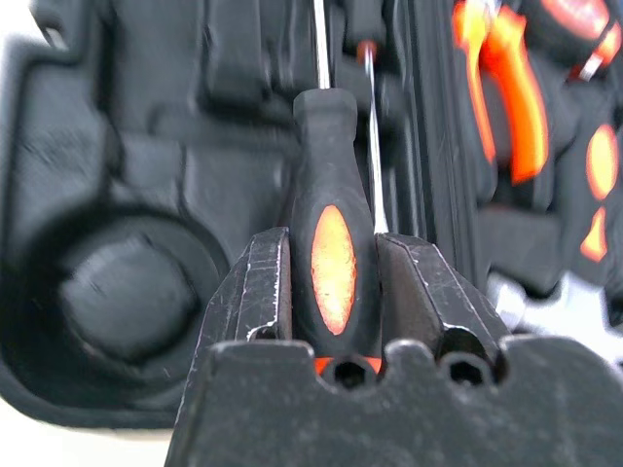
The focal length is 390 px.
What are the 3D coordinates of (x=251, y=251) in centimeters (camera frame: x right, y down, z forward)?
(-1.2, 0.4, 8.1)

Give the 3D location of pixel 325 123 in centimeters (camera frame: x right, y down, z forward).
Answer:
(0.5, -2.9, 10.4)

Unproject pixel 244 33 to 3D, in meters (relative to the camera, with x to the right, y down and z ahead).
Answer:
(-0.022, -0.071, 0.137)

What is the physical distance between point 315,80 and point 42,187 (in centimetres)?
9.6

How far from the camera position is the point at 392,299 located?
0.081 m

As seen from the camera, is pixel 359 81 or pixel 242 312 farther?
pixel 359 81

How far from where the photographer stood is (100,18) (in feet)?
0.394

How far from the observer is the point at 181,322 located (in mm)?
107

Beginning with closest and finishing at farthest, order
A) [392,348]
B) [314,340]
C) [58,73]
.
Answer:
[392,348] → [314,340] → [58,73]

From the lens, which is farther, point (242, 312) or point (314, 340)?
point (314, 340)

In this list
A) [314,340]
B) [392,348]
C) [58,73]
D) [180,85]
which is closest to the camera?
[392,348]

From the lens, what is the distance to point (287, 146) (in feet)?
0.443

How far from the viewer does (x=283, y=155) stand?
133 mm

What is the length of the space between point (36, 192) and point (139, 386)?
58 millimetres

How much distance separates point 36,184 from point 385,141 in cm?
11.7

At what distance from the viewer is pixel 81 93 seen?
11.2 centimetres

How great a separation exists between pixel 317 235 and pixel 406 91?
3.73 inches

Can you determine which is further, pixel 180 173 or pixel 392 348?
pixel 180 173

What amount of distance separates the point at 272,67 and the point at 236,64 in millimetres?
13

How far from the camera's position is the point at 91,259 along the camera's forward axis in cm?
10.5

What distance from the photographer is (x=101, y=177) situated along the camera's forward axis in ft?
0.360

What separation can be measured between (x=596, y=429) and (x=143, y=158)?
11.9 centimetres

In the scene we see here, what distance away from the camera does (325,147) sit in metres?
0.101
